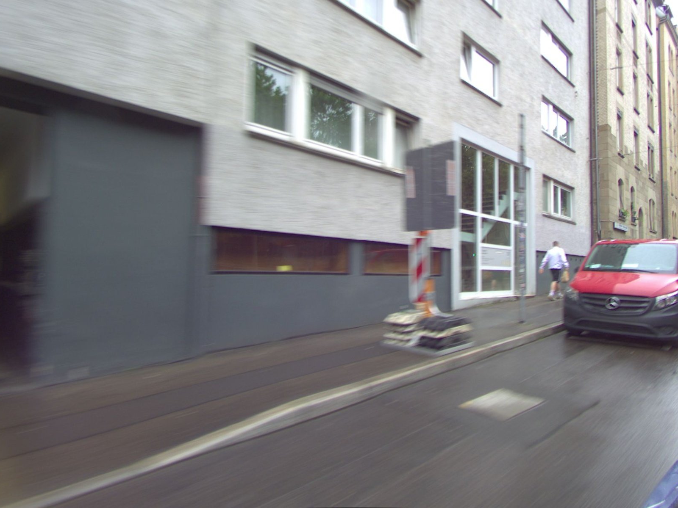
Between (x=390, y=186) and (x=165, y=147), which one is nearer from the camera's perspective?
(x=165, y=147)

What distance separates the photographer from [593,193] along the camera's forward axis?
20312mm

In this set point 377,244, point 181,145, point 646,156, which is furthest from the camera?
point 646,156

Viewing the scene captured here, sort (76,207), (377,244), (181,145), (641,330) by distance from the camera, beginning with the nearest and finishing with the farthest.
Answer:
(76,207), (181,145), (641,330), (377,244)

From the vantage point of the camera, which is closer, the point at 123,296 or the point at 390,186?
the point at 123,296

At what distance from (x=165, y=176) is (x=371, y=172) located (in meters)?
4.06

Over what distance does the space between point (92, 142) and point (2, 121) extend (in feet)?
5.77

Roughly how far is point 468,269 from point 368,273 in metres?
7.98

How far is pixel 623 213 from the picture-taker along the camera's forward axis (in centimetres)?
2098

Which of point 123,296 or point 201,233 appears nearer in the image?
point 123,296

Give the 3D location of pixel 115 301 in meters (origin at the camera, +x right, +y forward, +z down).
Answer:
(-2.67, 5.15, 0.55)

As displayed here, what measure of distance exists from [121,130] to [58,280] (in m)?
1.84

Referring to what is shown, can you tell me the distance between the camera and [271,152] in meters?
6.75

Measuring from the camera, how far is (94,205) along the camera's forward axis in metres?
5.03

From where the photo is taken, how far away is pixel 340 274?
7778 mm

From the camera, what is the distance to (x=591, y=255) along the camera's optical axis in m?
8.29

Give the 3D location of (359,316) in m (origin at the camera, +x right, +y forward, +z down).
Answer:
(0.40, 8.05, 1.16)

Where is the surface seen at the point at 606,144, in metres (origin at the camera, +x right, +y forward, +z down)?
(13.10, 20.05, -5.16)

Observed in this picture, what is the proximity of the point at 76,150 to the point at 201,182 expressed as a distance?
4.78 ft

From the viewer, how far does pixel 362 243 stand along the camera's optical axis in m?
8.13

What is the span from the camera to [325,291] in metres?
7.49

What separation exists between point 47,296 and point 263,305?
2792 mm

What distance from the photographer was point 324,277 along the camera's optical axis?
24.6 feet
